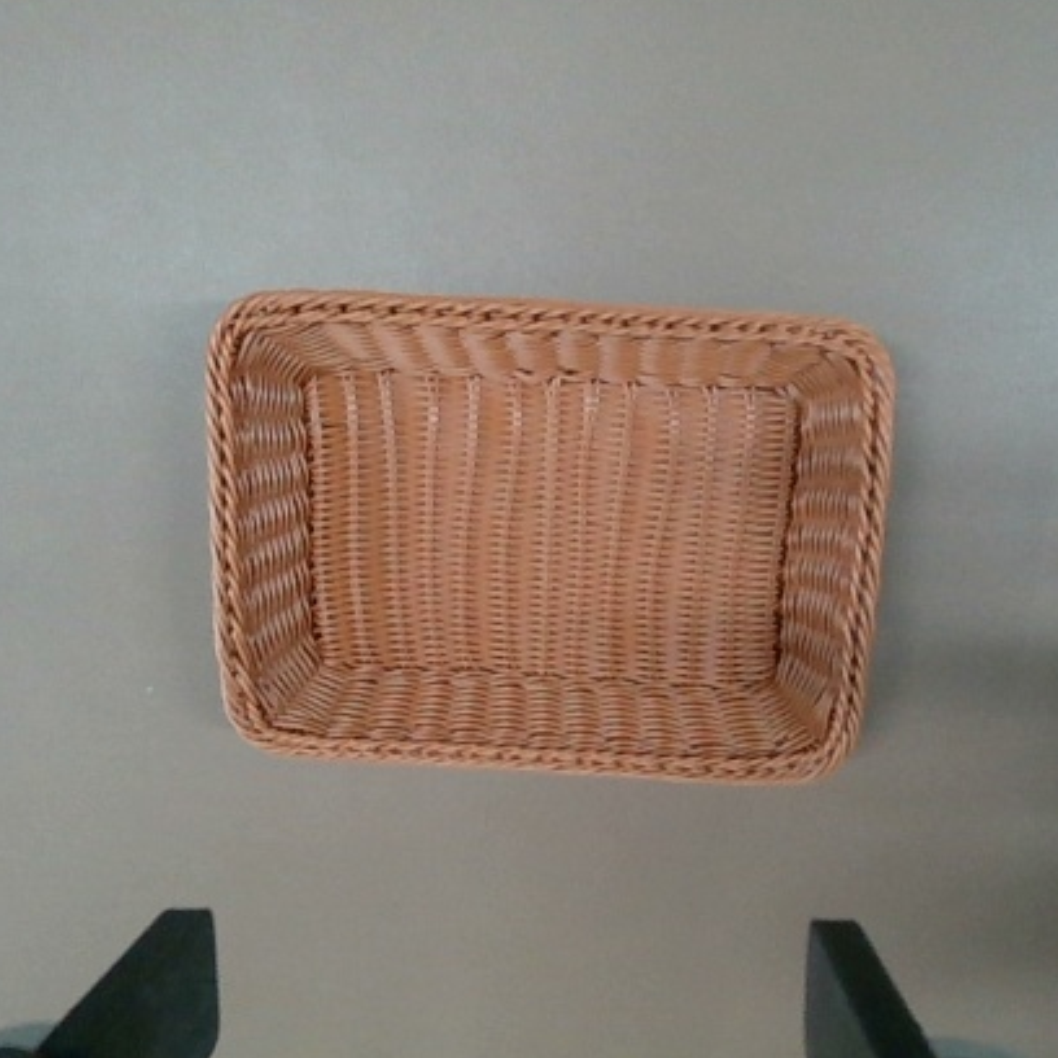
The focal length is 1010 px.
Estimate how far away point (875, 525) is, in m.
0.513
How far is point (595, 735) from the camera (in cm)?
55.8
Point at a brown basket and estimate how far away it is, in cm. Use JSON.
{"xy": [525, 532], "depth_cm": 57.8}
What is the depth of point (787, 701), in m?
0.578
